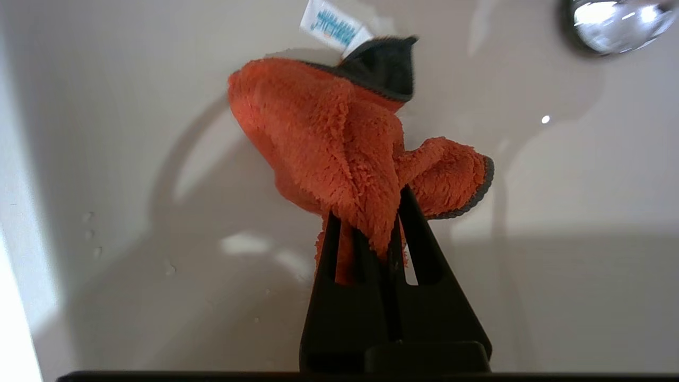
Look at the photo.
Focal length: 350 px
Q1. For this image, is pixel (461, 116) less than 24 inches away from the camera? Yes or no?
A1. Yes.

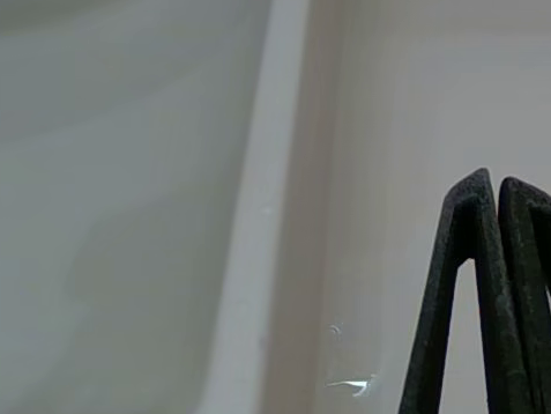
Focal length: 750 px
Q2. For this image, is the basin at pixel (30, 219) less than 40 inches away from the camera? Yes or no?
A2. Yes.

